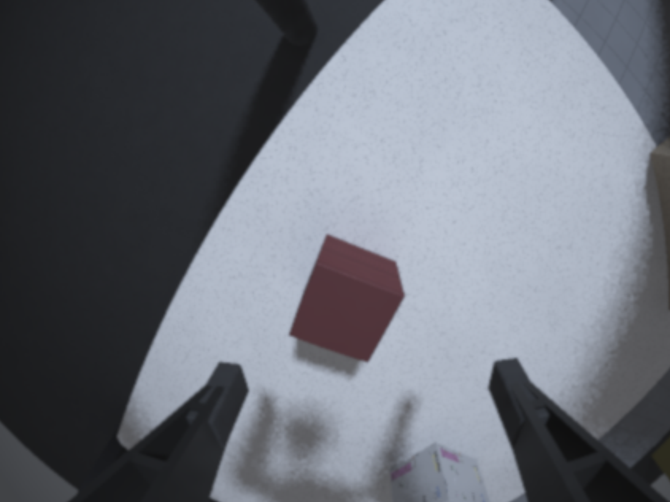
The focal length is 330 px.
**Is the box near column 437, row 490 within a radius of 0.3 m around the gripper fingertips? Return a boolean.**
True

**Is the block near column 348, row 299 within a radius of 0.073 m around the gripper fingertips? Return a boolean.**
True

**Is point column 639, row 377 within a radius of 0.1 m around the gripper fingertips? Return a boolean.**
False

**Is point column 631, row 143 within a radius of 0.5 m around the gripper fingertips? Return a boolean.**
True

